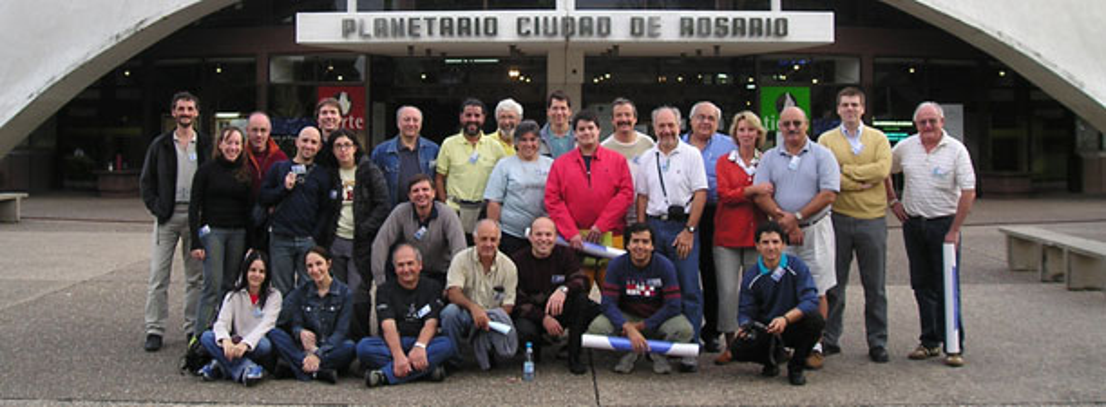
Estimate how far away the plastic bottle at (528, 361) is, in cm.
513.3
